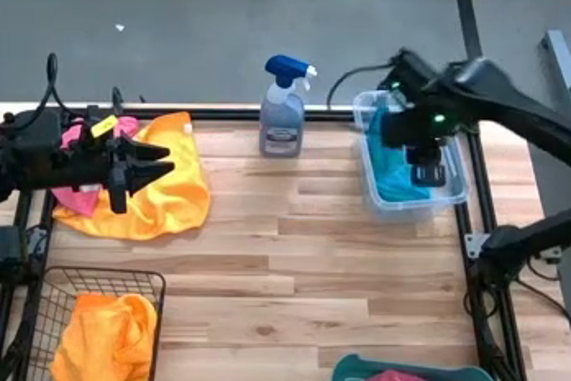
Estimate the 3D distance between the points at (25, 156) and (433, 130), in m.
0.593
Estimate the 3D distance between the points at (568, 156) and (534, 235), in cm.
19.4
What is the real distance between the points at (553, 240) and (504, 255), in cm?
10.8
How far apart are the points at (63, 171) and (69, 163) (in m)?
0.015
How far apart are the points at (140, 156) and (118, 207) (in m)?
0.123
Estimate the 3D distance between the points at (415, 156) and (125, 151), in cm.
47.9
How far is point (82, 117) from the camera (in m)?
0.743
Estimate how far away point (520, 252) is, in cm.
87.5
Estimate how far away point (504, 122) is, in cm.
70.7
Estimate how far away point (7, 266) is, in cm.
91.2
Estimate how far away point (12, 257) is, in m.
0.903
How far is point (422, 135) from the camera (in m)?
0.844
